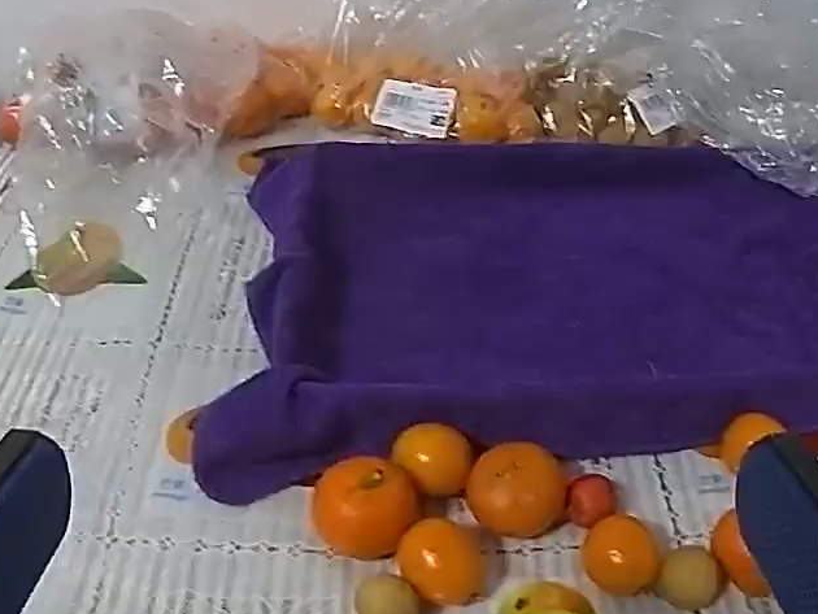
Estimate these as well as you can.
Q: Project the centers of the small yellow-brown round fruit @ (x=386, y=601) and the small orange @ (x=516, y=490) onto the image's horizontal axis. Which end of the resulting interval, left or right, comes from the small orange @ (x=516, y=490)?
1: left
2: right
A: 2
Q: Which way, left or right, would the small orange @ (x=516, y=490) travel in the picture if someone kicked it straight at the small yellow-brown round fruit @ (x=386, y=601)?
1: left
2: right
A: 1
